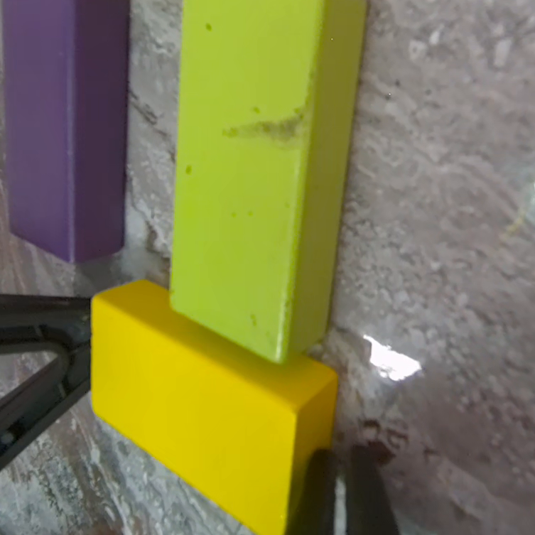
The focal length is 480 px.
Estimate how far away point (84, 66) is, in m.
0.11
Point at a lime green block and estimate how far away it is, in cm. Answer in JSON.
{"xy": [271, 33], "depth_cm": 7.6}
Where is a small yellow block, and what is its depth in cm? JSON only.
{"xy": [233, 418], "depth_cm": 9.3}
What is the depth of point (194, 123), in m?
0.09
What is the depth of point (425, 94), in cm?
8.0
